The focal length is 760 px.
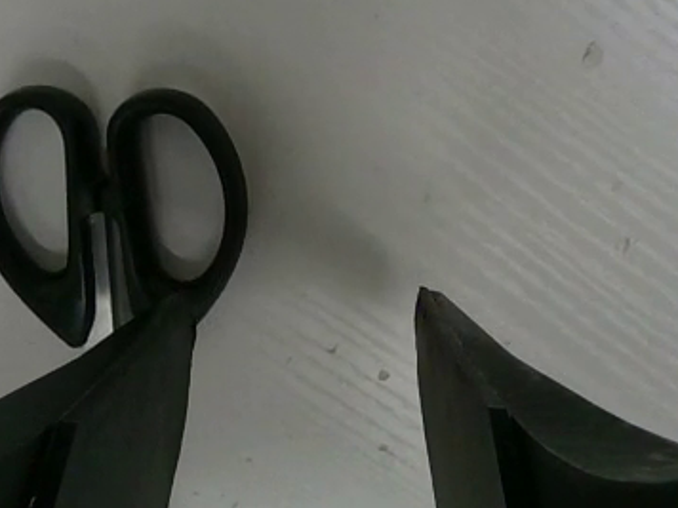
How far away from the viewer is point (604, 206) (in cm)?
16.2

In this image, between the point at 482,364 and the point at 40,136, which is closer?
the point at 482,364

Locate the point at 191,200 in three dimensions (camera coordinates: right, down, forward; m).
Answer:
(-0.034, -0.012, 0.172)

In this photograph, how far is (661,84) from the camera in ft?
0.50

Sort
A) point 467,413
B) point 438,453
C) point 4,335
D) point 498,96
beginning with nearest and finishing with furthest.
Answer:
point 467,413 → point 438,453 → point 498,96 → point 4,335

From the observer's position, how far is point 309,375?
0.18 m

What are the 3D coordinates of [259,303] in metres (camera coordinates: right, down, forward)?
(-0.019, 0.012, 0.179)

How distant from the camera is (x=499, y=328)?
0.569 ft

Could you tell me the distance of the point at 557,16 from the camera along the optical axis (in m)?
0.15

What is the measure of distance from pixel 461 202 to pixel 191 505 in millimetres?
107

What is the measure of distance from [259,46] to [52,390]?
9.1 centimetres

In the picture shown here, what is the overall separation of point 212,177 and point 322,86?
33 millimetres

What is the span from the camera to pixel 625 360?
172 mm

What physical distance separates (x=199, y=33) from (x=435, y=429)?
0.10 metres

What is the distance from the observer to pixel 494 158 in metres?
0.16

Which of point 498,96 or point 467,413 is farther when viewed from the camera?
point 498,96

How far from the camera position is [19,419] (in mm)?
86

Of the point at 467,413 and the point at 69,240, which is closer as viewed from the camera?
the point at 467,413

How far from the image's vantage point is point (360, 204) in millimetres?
168

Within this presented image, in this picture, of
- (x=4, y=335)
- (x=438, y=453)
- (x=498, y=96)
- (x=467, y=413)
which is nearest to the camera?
(x=467, y=413)

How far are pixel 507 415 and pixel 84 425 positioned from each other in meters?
0.05

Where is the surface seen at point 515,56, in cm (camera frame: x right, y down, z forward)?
(3.6, -4.1, 15.4)

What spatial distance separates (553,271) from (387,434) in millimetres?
57
